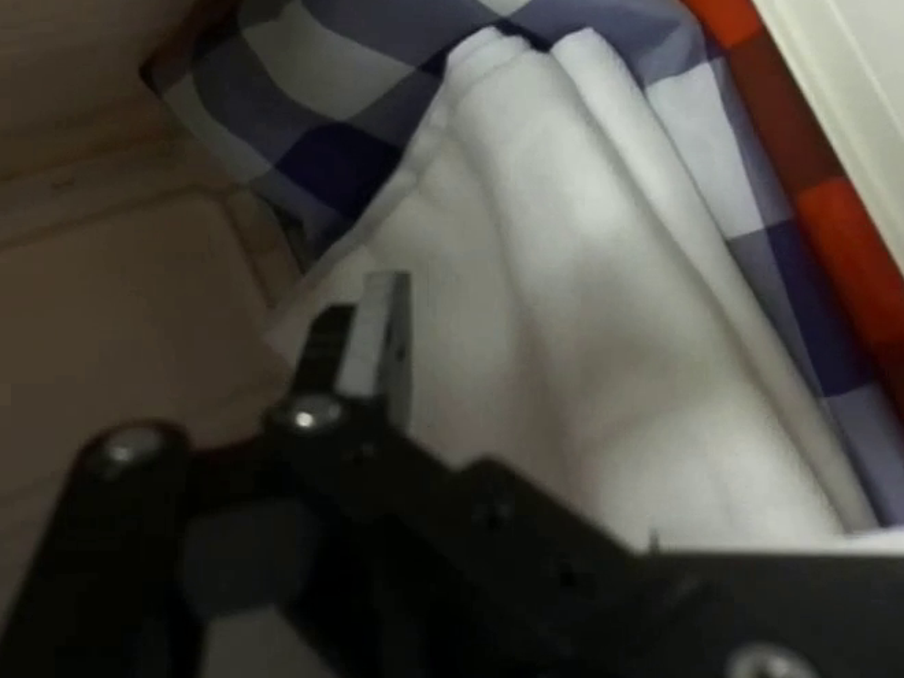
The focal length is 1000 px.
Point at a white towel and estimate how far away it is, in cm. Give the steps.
Position in the image: (606, 373)
Edges: (398, 167), (852, 472)
Span in the image = √((852 − 398)² + (472 − 167)²) = 547 px
Actual span ≈ 15.1 cm
Distance = focal length × actual span ÷ span in the image = 1000 × 15.1 ÷ 547 = 27.6 cm
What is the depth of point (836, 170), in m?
0.24
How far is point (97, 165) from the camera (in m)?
0.43
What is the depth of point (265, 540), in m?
0.11
